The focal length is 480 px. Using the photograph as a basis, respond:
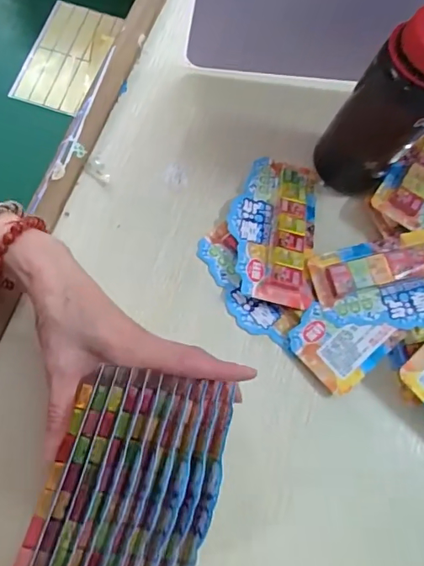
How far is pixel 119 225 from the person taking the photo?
0.419m

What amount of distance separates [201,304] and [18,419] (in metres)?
0.172

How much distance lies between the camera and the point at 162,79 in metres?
0.469

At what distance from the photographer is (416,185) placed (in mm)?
439

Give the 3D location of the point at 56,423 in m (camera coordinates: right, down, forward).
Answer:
(-0.101, 0.091, 0.304)

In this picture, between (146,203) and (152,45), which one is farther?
(152,45)

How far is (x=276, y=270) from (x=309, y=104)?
0.617ft

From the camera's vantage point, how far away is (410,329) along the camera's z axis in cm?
40.9

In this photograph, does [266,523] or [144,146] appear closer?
[266,523]

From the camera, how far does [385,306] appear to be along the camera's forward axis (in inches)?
16.23

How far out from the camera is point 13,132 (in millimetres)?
1196

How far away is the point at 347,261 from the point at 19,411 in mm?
294

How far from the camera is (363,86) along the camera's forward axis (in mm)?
363

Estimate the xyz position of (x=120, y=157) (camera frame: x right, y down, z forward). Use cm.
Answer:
(-8.5, -11.6, 43.3)

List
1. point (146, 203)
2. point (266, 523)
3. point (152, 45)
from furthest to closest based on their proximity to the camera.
1. point (152, 45)
2. point (146, 203)
3. point (266, 523)

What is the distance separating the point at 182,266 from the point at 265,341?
9.5cm

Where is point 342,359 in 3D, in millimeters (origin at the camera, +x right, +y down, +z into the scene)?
(105, 62, 401)

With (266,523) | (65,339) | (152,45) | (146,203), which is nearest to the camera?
(65,339)

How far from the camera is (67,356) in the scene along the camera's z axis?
0.989ft

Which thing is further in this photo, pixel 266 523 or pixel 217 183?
pixel 217 183

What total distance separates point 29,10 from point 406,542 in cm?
144.2

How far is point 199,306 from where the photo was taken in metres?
0.408

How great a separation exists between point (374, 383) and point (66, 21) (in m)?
1.225
